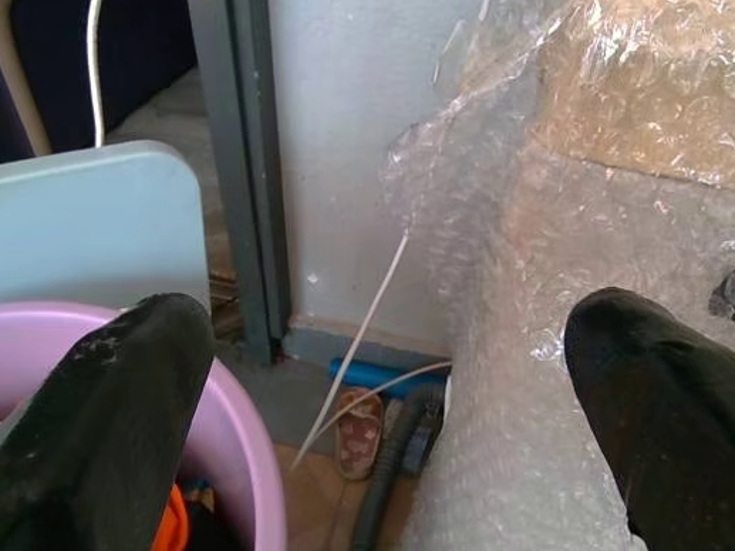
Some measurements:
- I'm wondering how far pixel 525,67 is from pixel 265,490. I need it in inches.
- Estimated: 8.6 inches.
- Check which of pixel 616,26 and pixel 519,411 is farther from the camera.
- Probably pixel 519,411.
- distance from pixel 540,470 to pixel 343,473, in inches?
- That's roughly 29.3 inches.
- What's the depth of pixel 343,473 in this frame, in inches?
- Somewhere near 35.8 inches.
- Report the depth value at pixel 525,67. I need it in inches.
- 6.2 inches or so.
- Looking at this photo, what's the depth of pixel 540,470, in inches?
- 8.5 inches.
